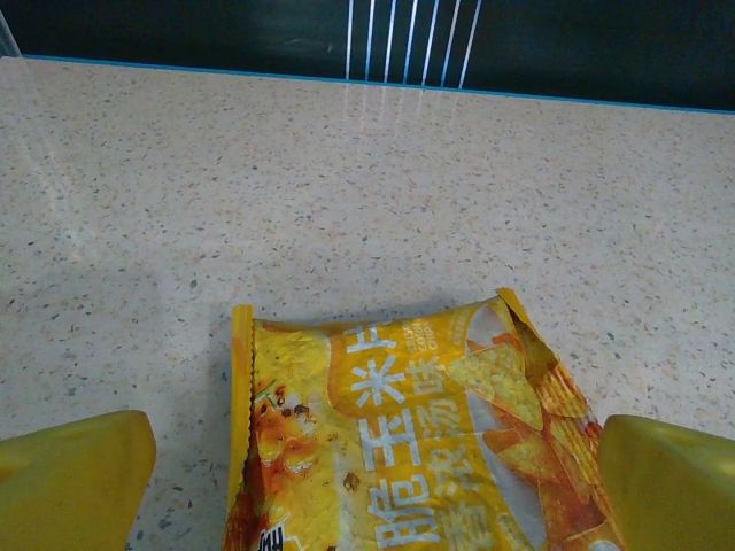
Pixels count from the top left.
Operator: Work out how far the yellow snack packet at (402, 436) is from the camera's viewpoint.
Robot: 5.0 in
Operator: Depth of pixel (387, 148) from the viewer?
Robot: 12.9 in
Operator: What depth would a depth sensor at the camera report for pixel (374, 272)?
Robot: 9.5 in
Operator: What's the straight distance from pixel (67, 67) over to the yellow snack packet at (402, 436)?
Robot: 16.7 in
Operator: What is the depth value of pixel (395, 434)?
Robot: 5.0 in
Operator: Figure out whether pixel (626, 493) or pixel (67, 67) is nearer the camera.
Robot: pixel (626, 493)
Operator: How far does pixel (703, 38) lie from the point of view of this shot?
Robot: 15.7 in
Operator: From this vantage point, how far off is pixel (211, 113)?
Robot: 13.5 in
